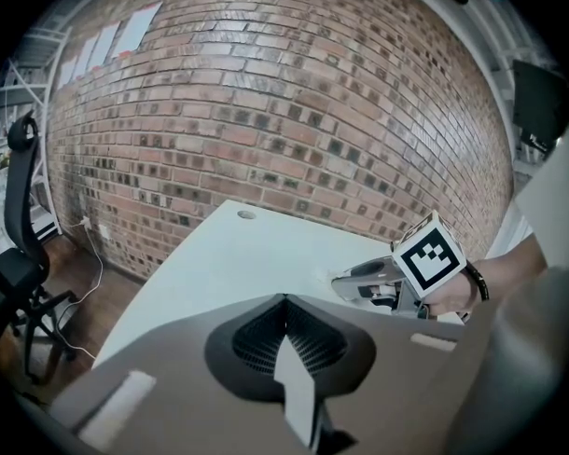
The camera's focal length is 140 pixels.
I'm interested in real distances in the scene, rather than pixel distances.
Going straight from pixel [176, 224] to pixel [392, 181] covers 94.0 cm.
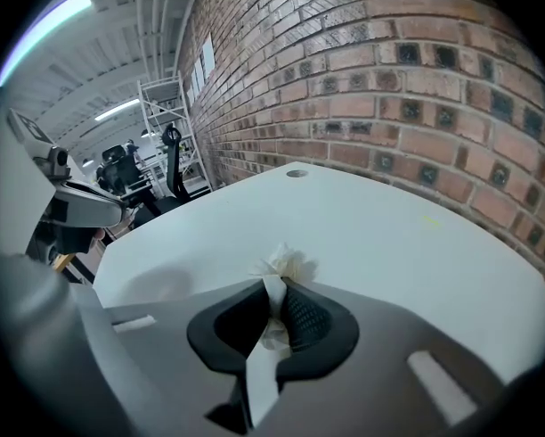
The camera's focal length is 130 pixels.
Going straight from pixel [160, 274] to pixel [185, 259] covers 4.0 cm.
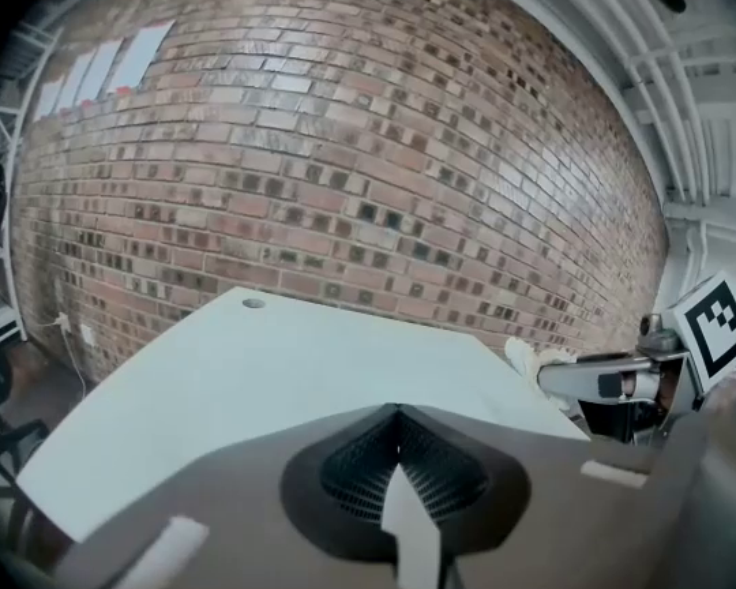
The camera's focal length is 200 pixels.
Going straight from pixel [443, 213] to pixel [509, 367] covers 50.1 cm.
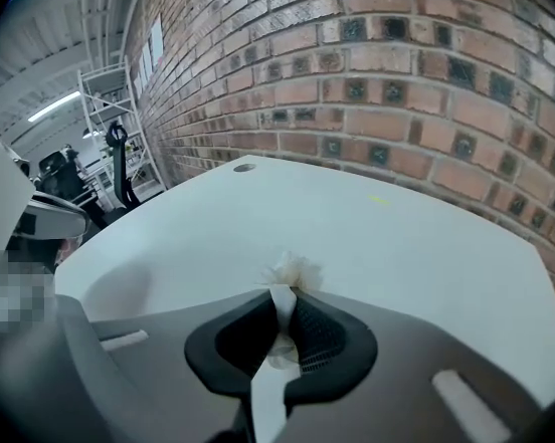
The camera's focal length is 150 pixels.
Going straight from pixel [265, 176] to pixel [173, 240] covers 21.2 cm.
